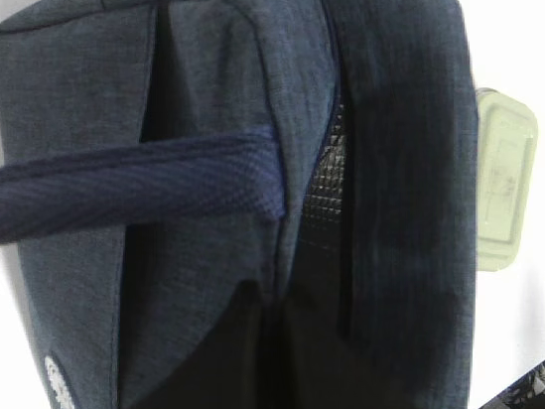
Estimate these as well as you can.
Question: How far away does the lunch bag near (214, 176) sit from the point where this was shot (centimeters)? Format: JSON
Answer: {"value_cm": 11}

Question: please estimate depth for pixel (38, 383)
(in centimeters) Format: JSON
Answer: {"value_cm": 27}

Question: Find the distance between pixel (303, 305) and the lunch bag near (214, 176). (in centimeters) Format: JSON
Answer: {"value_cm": 3}

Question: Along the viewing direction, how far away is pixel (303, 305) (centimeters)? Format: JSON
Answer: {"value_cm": 10}

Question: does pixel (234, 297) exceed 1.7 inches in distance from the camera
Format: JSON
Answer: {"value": true}

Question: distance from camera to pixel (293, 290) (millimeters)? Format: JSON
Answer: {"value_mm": 112}

